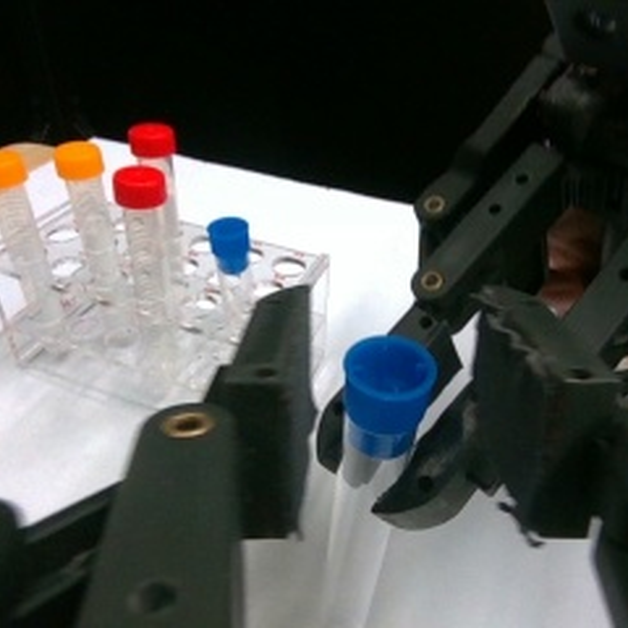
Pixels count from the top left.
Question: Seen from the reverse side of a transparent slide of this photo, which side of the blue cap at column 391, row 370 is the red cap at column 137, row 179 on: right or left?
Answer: right

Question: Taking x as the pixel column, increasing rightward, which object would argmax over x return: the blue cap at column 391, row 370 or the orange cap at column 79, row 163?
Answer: the blue cap

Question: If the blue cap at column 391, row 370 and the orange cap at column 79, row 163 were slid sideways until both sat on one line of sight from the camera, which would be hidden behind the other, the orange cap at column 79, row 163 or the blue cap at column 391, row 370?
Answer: the orange cap

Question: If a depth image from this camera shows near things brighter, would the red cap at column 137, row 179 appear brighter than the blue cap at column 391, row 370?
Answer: no

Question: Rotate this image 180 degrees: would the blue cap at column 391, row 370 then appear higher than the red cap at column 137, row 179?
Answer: yes

